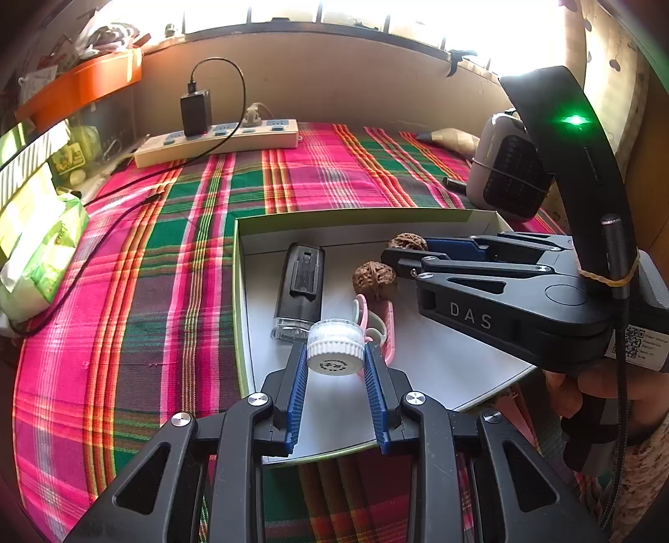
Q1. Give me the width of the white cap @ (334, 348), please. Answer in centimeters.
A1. 2.6cm

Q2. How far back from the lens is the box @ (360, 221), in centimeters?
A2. 18.8cm

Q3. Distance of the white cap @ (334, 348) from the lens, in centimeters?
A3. 10.8cm

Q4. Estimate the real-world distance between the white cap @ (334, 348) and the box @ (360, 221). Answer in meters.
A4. 0.110m

